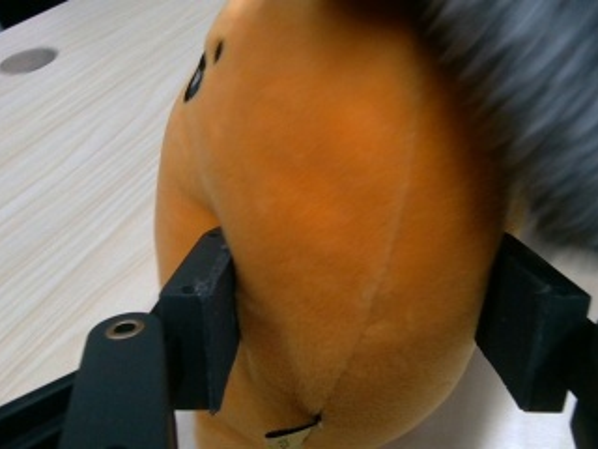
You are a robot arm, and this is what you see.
In the real scene, pixel (109,234) and pixel (68,302) are separated by 4.2 centimeters, point to point.
In the real scene, pixel (142,231) and pixel (348,28) are separated by 17.9 centimeters, point to point.
Of pixel (348,28) and pixel (68,302), the lower depth value goes to pixel (348,28).
The direct distance between pixel (288,43) and pixel (583,57) works out to 5.4 centimeters.
In camera coordinates, pixel (514,365) has a depth of 7.6 centimeters.
